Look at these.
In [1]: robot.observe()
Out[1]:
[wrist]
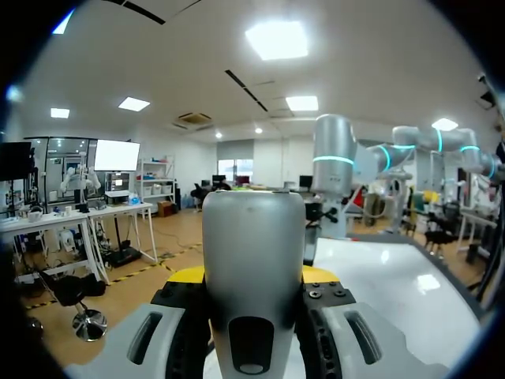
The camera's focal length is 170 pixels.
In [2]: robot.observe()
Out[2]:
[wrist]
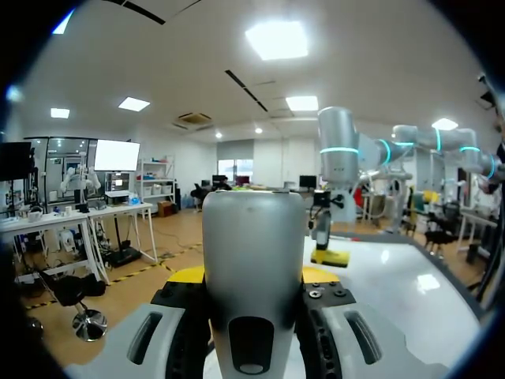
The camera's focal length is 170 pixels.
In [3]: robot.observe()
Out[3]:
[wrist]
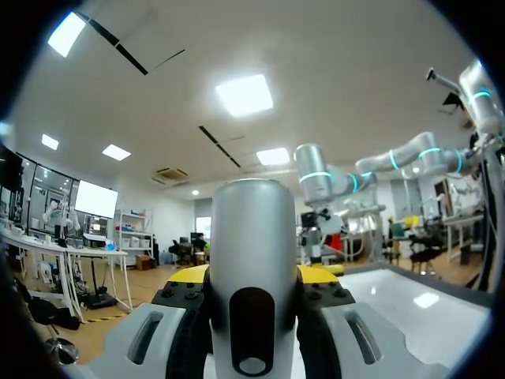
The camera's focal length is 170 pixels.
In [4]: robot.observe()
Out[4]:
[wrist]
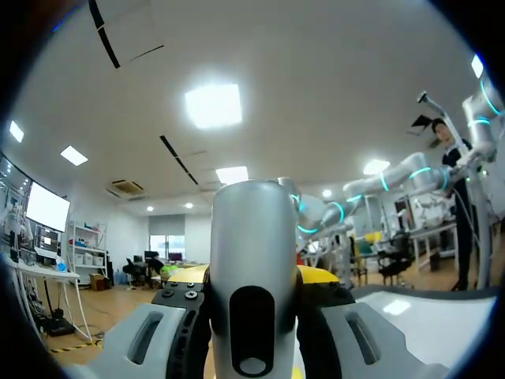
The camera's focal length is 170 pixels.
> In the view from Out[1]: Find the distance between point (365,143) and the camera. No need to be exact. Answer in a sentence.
From where the picture was taken, point (365,143) is about 4.1 m away.
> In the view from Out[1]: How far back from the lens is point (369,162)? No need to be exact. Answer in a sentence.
Measured from the camera, point (369,162) is 0.4 m away.
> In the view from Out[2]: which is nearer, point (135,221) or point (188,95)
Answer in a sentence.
Between point (188,95) and point (135,221), the nearer to the camera turns out to be point (135,221).
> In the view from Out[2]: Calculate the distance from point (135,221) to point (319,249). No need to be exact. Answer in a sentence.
The actual distance between point (135,221) and point (319,249) is close to 2.2 m.
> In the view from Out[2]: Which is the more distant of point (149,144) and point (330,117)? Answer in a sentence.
Of point (149,144) and point (330,117), the one farther from the camera is point (149,144).
